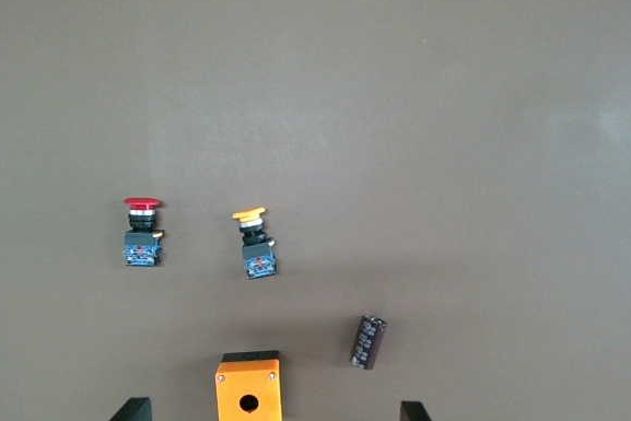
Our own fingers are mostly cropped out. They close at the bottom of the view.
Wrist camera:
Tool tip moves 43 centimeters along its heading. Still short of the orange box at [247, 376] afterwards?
No.
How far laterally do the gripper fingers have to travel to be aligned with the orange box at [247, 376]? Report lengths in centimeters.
5.4 to the left
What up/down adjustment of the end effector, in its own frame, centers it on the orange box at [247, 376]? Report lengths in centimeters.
11.0 down
